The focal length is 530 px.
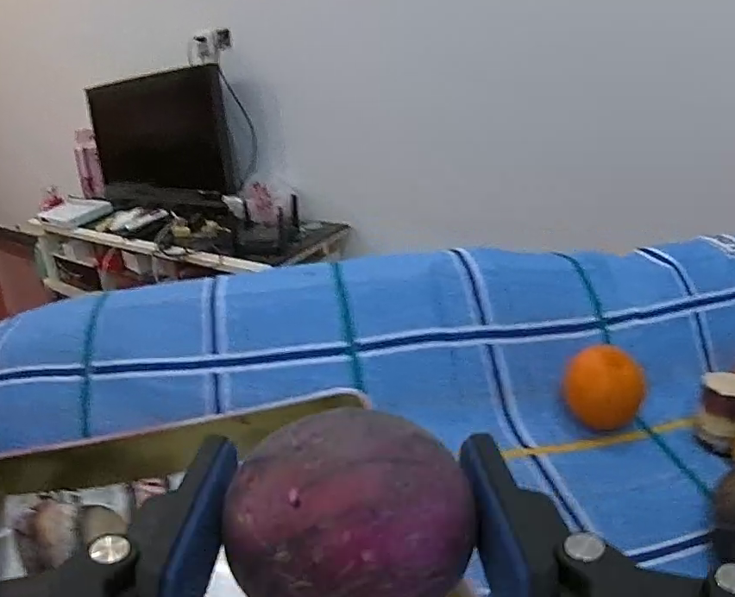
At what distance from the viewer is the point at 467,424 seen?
0.918 ft

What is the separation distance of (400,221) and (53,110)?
204.4 cm

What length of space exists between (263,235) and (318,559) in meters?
1.434

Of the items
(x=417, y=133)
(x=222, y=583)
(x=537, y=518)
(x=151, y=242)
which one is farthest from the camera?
(x=151, y=242)

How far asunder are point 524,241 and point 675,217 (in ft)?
1.347

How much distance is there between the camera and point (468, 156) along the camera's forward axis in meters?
1.342

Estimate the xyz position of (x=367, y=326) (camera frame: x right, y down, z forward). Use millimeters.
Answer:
(0, 16, 305)

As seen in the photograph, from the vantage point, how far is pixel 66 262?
2061 mm

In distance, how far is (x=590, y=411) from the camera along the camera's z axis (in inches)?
10.37

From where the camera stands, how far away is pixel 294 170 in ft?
5.417

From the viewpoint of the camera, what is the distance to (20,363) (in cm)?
27.6

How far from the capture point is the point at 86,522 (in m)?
0.181

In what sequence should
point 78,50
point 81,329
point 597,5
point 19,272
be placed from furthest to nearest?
point 19,272, point 78,50, point 597,5, point 81,329

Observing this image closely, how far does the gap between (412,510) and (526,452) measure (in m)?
0.196

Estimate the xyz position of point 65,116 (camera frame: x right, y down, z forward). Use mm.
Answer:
(-1519, -938, 2244)

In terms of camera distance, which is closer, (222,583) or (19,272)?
(222,583)

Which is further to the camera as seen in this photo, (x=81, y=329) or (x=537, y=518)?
(x=81, y=329)

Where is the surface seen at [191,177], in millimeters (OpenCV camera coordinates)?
(-602, -421, 1717)

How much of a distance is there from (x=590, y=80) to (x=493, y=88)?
25.1cm

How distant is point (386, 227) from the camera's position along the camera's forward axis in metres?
1.566

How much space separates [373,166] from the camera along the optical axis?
4.920 feet

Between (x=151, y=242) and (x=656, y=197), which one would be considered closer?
(x=656, y=197)

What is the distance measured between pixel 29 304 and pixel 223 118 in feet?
5.255
